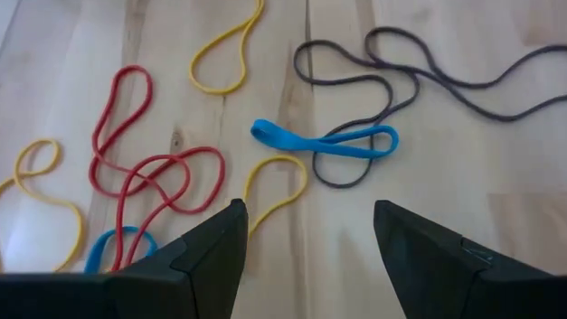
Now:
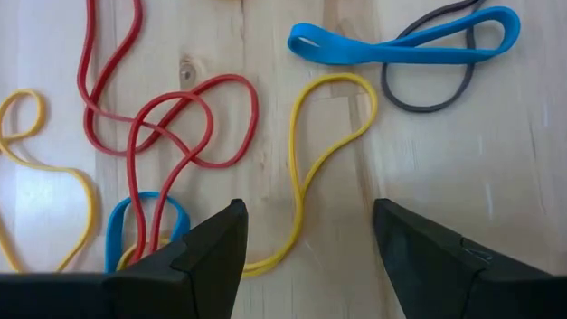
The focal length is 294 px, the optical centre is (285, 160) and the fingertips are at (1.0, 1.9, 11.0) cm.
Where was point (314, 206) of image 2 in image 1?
[256, 248]
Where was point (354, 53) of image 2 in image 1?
[294, 143]
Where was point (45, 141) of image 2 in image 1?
[54, 179]
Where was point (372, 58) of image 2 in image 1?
[306, 147]
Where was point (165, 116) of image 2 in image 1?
[154, 170]
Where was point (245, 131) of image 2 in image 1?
[212, 188]
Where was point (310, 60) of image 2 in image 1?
[265, 144]
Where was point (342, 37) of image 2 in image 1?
[287, 131]
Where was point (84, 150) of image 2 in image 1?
[84, 190]
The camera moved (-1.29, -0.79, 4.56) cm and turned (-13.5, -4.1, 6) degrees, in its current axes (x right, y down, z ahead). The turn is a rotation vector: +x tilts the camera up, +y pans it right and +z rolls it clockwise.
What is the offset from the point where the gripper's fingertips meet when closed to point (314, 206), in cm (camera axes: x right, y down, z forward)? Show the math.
Same point in image 1: (256, 248)
Lens distortion: small
Without the rotation = (256, 248) rotated by (13.5, 4.1, -6) degrees = (283, 177)
Parallax in x = 283 - 314 = -31 px
Pixels from centre = 283 - 285 = -2 px
Depth = (focal length · move right - pixels from centre · move ahead) / parallax = (294 · (-1.29) - (-2) · 4.56) / (-31) = (-379.26 - (-9.12)) / (-31) = -370.14 / (-31) = 11.9 cm
Right of the camera = (x - centre x) · depth / focal length = (314 - 285) · 11.9 / 294 = 1.2 cm
Down from the camera = (y - centre y) · depth / focal length = (206 - 160) · 11.9 / 294 = 1.9 cm
Offset = (right, down, depth) - fingertips = (1.2, 1.9, 11.9) - (1.0, 1.9, 11.0) = (0.2, 0.0, 0.9) cm
Would the fingertips close on that exact spot? maybe
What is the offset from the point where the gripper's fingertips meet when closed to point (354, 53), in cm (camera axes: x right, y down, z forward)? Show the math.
Same point in image 1: (294, 143)
Lens distortion: small
Without the rotation = (294, 143) rotated by (13.5, 4.1, -6) degrees = (310, 69)
Parallax in x = 310 - 354 = -44 px
Pixels from centre = 310 - 285 = 25 px
Depth = (focal length · move right - pixels from centre · move ahead) / parallax = (294 · (-1.29) - 25 · 4.56) / (-44) = (-379.26 - 114) / (-44) = -493.26 / (-44) = 11.2 cm
Right of the camera = (x - centre x) · depth / focal length = (354 - 285) · 11.2 / 294 = 2.6 cm
Down from the camera = (y - centre y) · depth / focal length = (53 - 160) · 11.2 / 294 = -4.1 cm
Offset = (right, down, depth) - fingertips = (2.6, -4.1, 11.2) - (1.0, 1.9, 11.0) = (1.6, -6.0, 0.2) cm
Would the fingertips close on that exact spot? no
